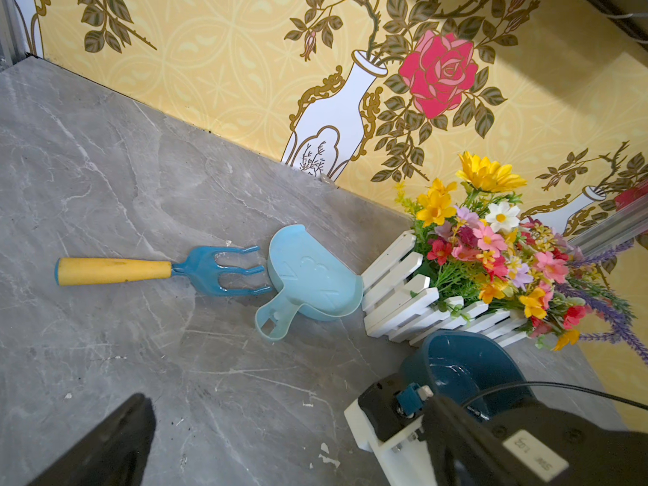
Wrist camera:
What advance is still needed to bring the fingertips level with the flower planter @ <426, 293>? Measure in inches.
Approx. 7.6 inches
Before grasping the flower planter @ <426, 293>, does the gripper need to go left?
Nope
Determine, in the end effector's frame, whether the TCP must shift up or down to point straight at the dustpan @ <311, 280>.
Down
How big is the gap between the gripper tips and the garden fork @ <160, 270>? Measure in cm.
Approx. 25.4 centimetres
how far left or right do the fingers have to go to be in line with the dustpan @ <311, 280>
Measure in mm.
Right by 39 millimetres
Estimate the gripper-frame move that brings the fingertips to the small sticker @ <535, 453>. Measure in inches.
Right by 4.0 inches; down by 1.3 inches; forward by 0.2 inches
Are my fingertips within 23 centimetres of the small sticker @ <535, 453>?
Yep
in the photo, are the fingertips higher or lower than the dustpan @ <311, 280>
Lower
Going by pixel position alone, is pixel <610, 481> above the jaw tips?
Nope
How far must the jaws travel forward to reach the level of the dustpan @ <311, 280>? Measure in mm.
Approx. 283 millimetres
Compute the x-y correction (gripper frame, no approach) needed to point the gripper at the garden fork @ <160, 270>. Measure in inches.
Left by 5.2 inches; down by 2.8 inches
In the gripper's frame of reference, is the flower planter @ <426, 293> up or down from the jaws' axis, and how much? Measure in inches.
Down by 3.6 inches
